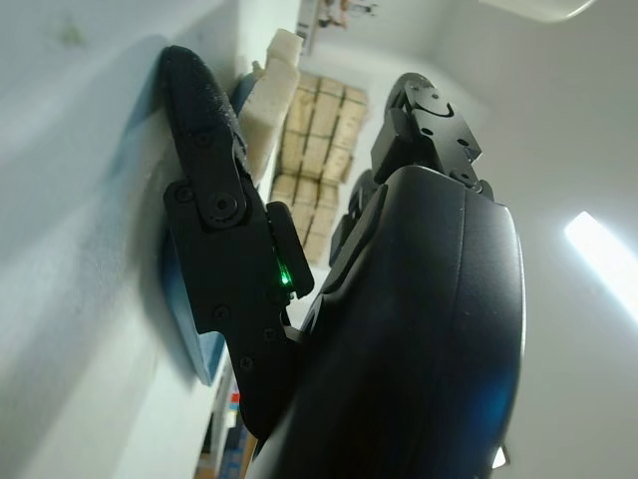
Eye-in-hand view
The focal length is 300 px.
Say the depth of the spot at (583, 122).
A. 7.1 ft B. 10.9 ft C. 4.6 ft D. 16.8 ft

A. 7.1 ft

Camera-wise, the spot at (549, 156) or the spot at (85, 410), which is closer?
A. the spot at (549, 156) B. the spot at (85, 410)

B. the spot at (85, 410)

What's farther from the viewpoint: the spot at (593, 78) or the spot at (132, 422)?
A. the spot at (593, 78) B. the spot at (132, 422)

A. the spot at (593, 78)

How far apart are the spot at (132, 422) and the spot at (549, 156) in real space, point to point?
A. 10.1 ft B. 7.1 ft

A. 10.1 ft

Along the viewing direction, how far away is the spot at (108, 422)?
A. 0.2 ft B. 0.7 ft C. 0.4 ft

C. 0.4 ft

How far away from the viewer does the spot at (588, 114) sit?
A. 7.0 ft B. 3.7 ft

A. 7.0 ft

